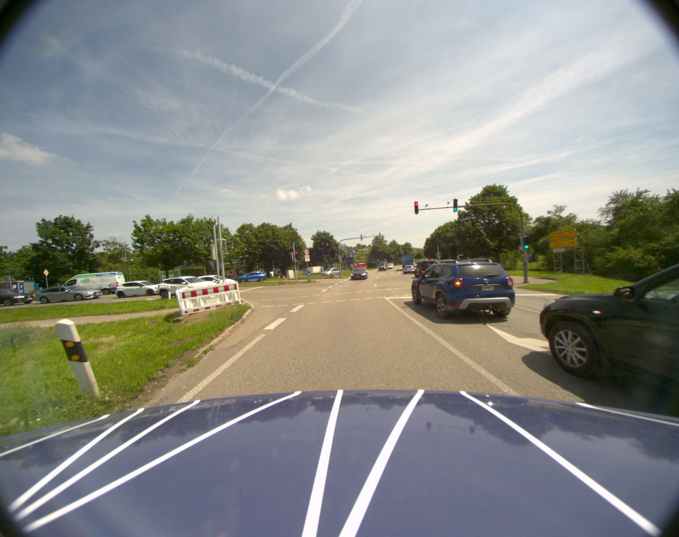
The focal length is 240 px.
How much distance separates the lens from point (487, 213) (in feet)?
127

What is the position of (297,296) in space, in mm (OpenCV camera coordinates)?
(-2827, 1622, 15420)

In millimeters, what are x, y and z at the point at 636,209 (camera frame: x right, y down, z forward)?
(20837, -4323, 16793)

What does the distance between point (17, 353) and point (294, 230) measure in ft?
155

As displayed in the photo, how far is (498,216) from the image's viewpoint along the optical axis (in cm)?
3802

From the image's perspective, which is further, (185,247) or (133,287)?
(185,247)

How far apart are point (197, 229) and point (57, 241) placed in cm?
1722

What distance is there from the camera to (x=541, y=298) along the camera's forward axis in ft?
35.0

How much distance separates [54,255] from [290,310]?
142 ft

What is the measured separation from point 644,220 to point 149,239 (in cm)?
5558

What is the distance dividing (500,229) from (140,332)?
146 ft

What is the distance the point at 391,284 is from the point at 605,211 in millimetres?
19643

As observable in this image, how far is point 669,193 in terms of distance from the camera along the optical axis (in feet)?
50.6

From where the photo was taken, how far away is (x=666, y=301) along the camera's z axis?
89.6 inches

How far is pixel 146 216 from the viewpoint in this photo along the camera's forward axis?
3913 cm

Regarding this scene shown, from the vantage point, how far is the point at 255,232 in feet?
155

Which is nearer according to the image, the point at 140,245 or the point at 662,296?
the point at 662,296

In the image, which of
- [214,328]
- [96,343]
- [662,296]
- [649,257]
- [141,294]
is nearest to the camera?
[662,296]

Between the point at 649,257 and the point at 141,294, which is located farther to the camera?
the point at 141,294

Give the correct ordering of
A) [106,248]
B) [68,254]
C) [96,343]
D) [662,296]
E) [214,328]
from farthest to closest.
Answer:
[106,248]
[68,254]
[96,343]
[214,328]
[662,296]

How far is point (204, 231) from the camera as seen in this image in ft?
136

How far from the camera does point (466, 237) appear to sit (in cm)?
4078

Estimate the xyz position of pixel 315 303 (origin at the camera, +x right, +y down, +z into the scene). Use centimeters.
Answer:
(-125, 157, 1149)
